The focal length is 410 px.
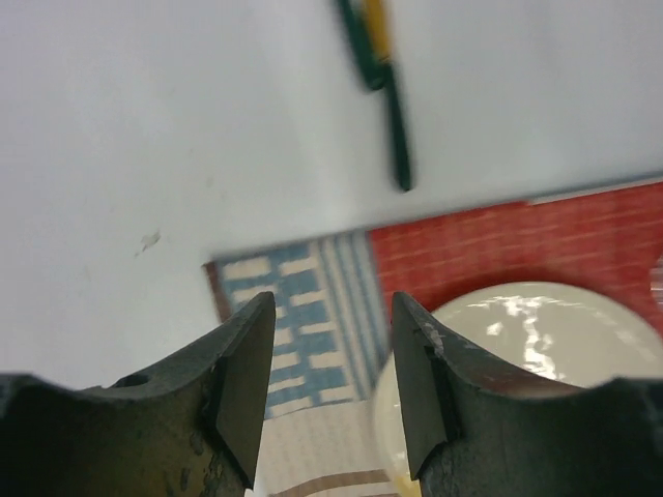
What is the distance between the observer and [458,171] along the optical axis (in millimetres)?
266

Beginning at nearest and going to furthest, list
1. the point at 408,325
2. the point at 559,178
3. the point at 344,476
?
1. the point at 408,325
2. the point at 559,178
3. the point at 344,476

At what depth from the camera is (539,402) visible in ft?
0.137

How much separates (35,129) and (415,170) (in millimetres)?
278

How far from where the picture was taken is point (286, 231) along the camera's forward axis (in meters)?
0.286

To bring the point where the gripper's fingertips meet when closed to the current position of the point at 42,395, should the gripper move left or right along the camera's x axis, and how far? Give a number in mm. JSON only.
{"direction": "left", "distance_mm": 24}

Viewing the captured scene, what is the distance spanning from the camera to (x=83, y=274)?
311 mm

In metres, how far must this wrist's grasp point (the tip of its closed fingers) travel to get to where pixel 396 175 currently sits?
0.141

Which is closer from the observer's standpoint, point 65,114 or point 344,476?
point 65,114

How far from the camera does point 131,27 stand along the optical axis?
0.897ft

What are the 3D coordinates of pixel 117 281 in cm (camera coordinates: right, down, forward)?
(-16.9, 2.6, 30.8)

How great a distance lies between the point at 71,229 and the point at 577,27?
37.4 centimetres

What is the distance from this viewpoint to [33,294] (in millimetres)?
319

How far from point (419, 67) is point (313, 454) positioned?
0.958 ft

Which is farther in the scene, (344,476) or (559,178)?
(344,476)

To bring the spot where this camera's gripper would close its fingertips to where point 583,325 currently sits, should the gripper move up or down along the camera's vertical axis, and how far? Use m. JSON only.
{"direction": "down", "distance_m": 0.033}

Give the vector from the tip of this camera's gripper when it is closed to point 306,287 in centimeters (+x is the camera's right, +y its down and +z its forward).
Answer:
(-2.0, 0.9, 13.6)

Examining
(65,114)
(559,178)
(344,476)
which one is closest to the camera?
(559,178)

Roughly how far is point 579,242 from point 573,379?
9.5cm

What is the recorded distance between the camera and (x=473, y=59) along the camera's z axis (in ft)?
0.830

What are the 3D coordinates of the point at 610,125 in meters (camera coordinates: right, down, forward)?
(0.171, -0.076, 0.251)

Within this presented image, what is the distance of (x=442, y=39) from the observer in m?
0.253

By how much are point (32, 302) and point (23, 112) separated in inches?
5.78

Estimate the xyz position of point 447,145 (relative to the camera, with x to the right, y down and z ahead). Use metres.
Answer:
(0.071, -0.067, 0.264)

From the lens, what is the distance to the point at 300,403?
30.8cm

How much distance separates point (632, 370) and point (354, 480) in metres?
0.216
